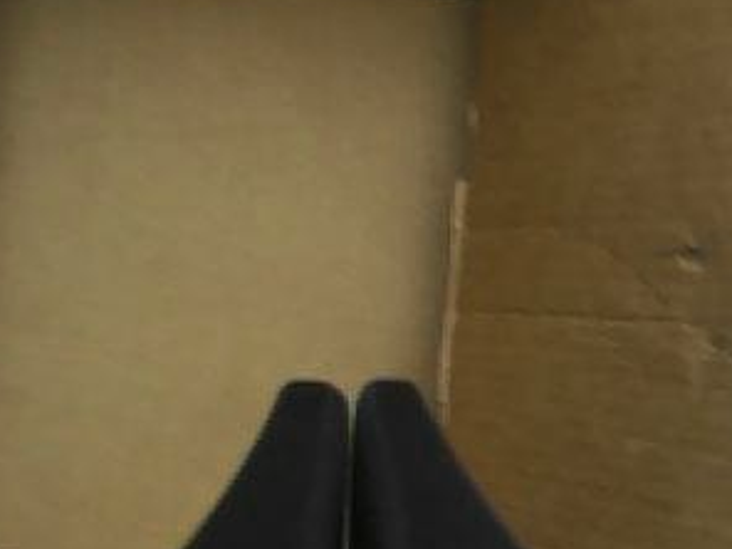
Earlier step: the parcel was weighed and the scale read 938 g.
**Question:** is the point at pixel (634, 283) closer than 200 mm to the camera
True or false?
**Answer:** False

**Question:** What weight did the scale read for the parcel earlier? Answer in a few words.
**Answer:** 938 g

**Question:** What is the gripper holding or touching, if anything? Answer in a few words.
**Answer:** Nothing that can be seen.

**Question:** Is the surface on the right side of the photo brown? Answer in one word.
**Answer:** Yes

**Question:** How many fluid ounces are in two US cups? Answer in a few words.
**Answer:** 16 fluid ounces

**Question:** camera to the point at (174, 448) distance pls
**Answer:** ~355 mm

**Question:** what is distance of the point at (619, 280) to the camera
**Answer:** ~285 mm

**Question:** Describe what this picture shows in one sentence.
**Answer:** Two dark gripper fingers point toward a plain tan surface, with a browner, creased cardboard-like surface along the right side.

